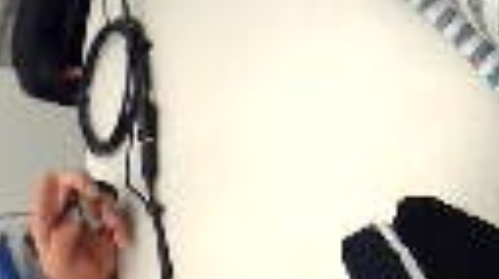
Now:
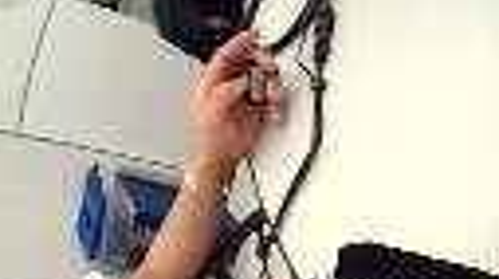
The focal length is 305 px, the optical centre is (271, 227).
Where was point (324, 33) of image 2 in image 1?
[148, 138]
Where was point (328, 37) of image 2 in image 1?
[154, 143]
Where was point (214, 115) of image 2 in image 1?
[63, 246]
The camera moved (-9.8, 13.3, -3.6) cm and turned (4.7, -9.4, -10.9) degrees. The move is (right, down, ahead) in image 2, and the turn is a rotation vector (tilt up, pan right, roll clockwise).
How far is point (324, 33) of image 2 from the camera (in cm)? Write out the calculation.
Same point in image 1: (148, 138)
Lens distortion: too large to triangulate
Estimated depth ≈ 27.8 cm
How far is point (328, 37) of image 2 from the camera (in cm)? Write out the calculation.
Same point in image 1: (154, 143)
Lens distortion: too large to triangulate
Estimated depth ≈ 28.0 cm
